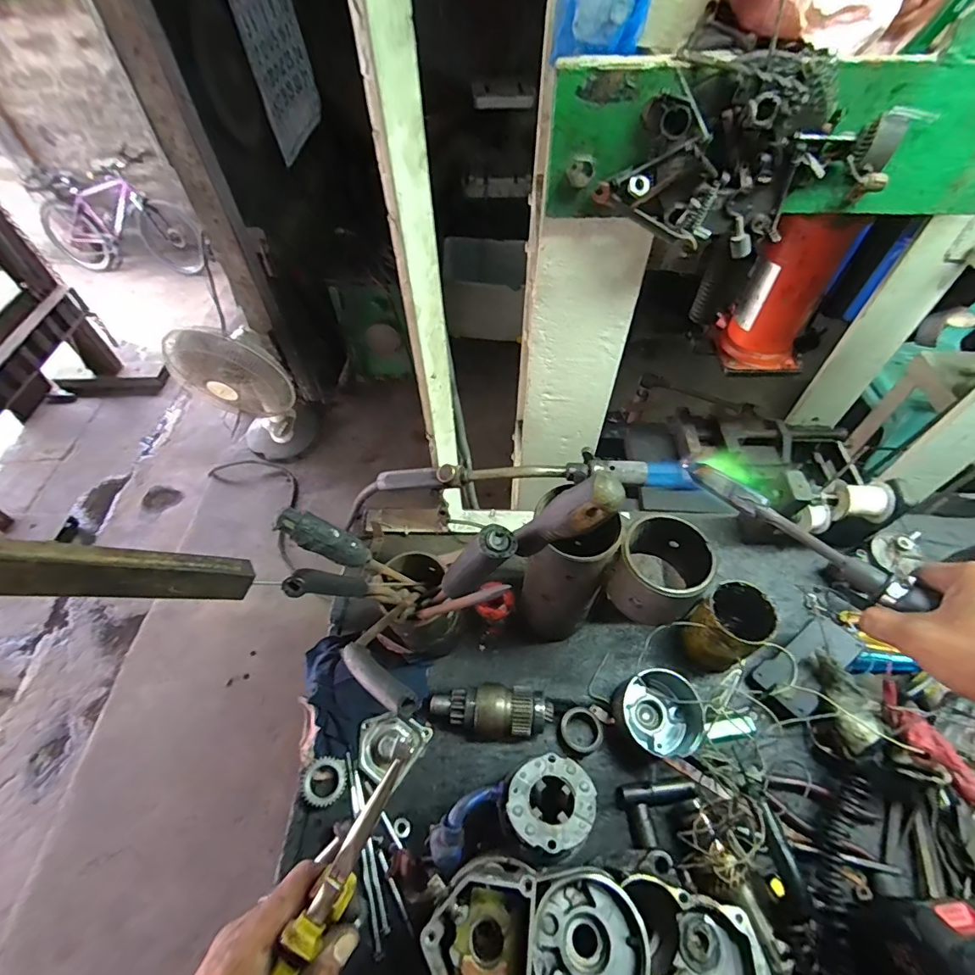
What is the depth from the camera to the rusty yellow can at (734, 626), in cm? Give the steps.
Opposite edges: (691, 665), (765, 594)
Real size parallel to the image plane ≈ 12.6 cm
Size in the image = √((765 - 691)² + (665 - 594)²) = 103 px
Focal length ≈ 470 px
Distance from the camera = focal length · real size / size in the image = 470 · 12.6 / 103 = 57.5 cm
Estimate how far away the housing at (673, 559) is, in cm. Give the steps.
Opposite edges: (607, 573), (715, 573)
Real size parallel to the image plane ≈ 10.9 cm
Size in the image = 715 - 607 = 108 px
Distance from the camera = focal length · real size / size in the image = 470 · 10.9 / 108 = 47.4 cm
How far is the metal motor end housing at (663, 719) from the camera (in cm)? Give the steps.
Opposite edges: (612, 713), (704, 713)
Real size parallel to the image plane ≈ 10.6 cm
Size in the image = 704 - 612 = 92 px
Distance from the camera = focal length · real size / size in the image = 470 · 10.6 / 92 = 54.2 cm
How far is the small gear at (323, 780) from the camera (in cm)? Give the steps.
Opposite edges: (323, 757), (323, 809)
Real size parallel to the image plane ≈ 5.7 cm
Size in the image = 809 - 757 = 52 px
Distance from the camera = focal length · real size / size in the image = 470 · 5.7 / 52 = 51.5 cm
